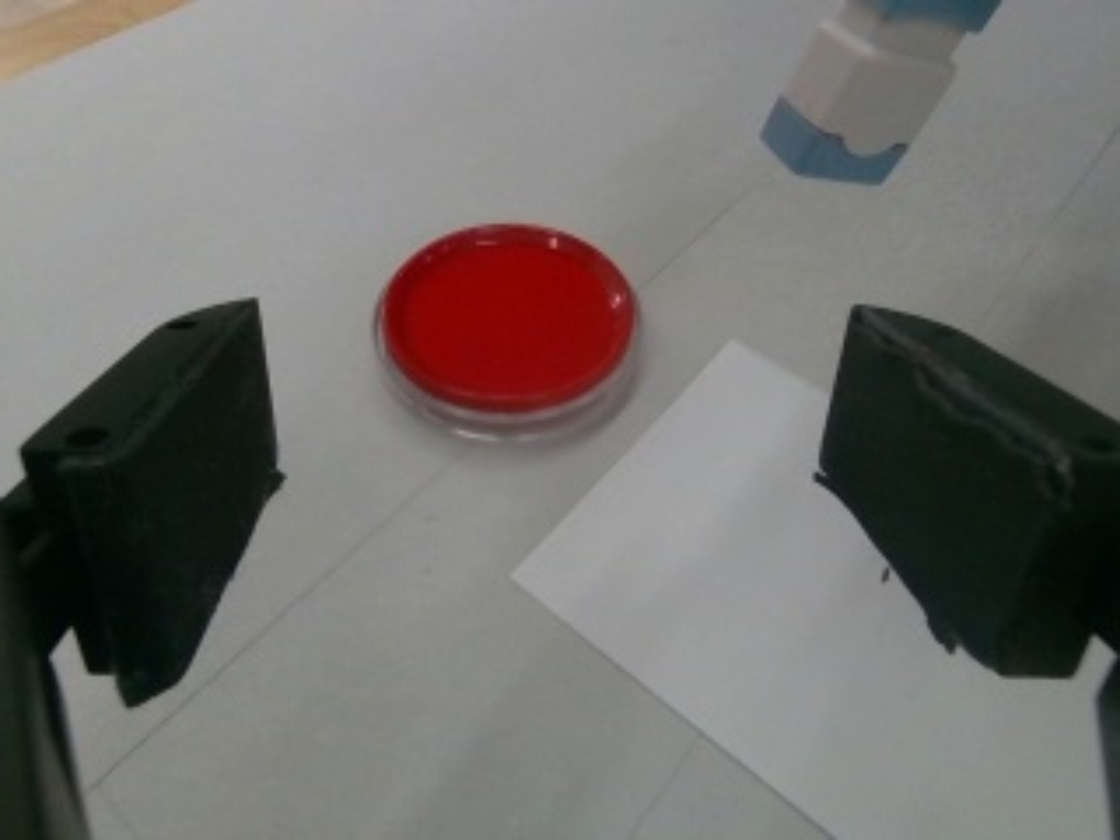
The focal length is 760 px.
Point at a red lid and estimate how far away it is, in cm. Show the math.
Location: (509, 302)
Edges: (379, 318), (635, 318)
Size in pixels = 635 - 379 = 256 px
Actual size: about 7.6 cm
Depth = focal length * actual size / size in pixels = 760 * 7.6 / 256 = 22.6 cm
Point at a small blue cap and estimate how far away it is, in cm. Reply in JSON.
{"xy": [813, 152], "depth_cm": 13.7}
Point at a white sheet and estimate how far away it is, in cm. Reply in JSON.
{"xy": [708, 568], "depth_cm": 19.2}
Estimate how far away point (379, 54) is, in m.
0.354
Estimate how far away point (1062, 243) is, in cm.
26.6
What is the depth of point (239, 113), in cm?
32.4
